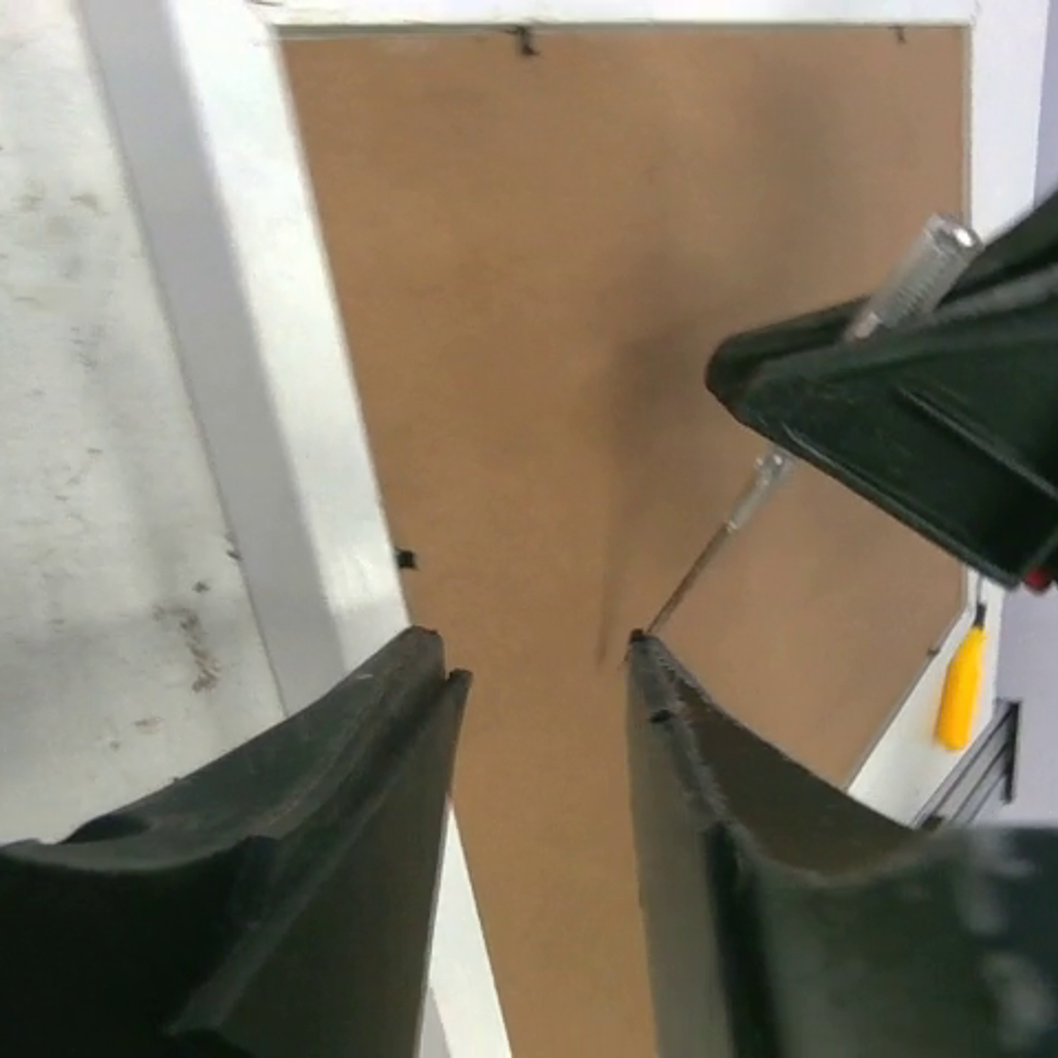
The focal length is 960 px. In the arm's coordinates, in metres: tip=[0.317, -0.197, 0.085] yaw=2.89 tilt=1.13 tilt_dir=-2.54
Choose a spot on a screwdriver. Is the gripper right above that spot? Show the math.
Screwdriver: pixel (944, 252)
Going straight down, the gripper lands at: (308, 606)
Error right in the picture ≈ 0.126 m
Error up in the picture ≈ 0.075 m
Picture right, in the arm's axes = (cos(yaw), sin(yaw)) = (cos(2.89), sin(2.89)) = (-0.969, 0.249)
Picture up, in the arm's axes = (-sin(yaw), cos(yaw)) = (-0.249, -0.969)
Move = error right * picture right + error up * picture up = 0.126 * (-0.969, 0.249) + 0.075 * (-0.249, -0.969) = (-0.141, -0.041) m
Goal = tip + move = (0.317, -0.197) + (-0.141, -0.041) = (0.176, -0.238) m
Distance to move = sqrt((-0.141)^2 + (-0.041)^2) = 0.147 m
Lined up (within 0.02 m)? 0.147 >= 0.02, so no
